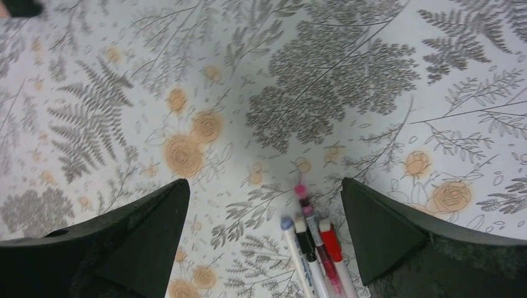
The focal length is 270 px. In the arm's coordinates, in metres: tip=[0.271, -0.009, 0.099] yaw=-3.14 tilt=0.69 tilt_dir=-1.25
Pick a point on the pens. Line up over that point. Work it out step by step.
Pens: at (310, 249)
Spot straight below the gripper: (293, 148)
Error right in the image: about 0.020 m
Error up in the image: about -0.093 m
Image right, in the arm's axes = (cos(yaw), sin(yaw)) = (cos(-3.14), sin(-3.14)) = (-1.000, -0.002)
Image up, in the arm's axes = (-sin(yaw), cos(yaw)) = (0.002, -1.000)
Move = error right * image right + error up * image up = 0.020 * (-1.000, -0.002) + (-0.093) * (0.002, -1.000) = (-0.020, 0.093) m
Target = tip + move = (0.271, -0.009) + (-0.020, 0.093) = (0.251, 0.084) m
Distance to move = sqrt((-0.020)^2 + 0.093^2) = 0.095 m
Lined up already (within 0.02 m)? 0.095 >= 0.02, so no
